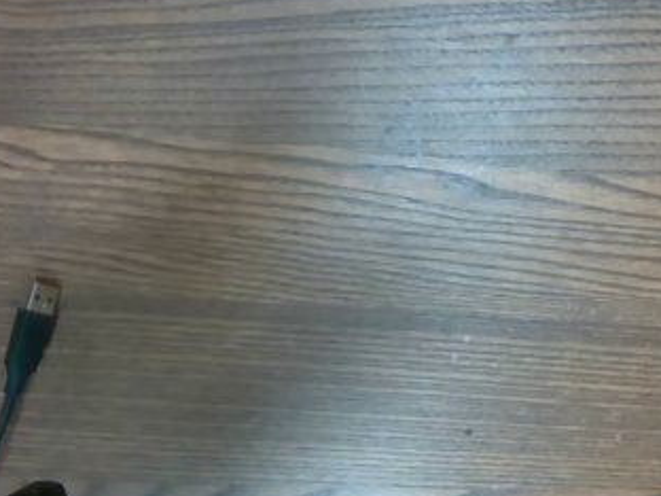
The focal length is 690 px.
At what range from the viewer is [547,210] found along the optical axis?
32.4cm

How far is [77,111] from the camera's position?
12.53 inches

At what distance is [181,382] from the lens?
0.332m

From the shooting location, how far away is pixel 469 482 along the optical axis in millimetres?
339

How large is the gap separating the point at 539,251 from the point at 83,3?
0.759ft

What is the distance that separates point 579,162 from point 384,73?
0.102 m

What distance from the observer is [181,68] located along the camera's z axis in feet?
1.039

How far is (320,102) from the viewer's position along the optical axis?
318 millimetres

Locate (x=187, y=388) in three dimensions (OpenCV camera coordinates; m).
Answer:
(-0.066, 0.067, 0.333)

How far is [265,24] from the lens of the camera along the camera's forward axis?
315 millimetres

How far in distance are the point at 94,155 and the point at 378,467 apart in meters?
0.197

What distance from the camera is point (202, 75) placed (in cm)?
31.7

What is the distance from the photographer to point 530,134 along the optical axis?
0.320m

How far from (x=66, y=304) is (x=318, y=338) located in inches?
4.51

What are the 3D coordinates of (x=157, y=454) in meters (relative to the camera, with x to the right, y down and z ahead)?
(-0.081, 0.099, 0.336)

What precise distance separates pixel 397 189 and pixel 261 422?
5.08 inches

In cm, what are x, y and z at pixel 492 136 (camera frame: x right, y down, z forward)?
(7.7, -5.2, 32.0)

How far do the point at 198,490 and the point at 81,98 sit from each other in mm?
188
